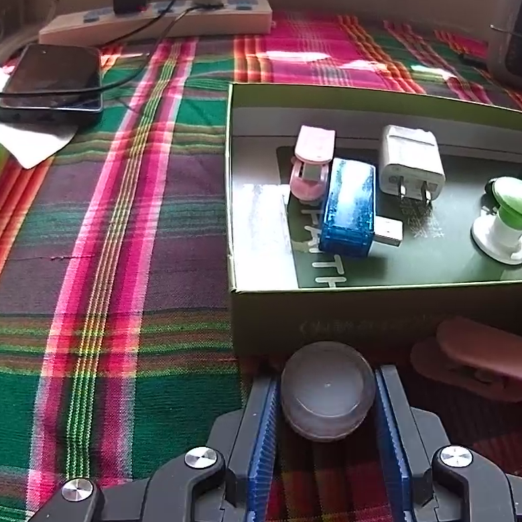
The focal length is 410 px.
larger camera distance the pink case at [489, 362] or the white charger at [411, 165]	white charger
width (the white charger at [411, 165]) (meters)	0.03
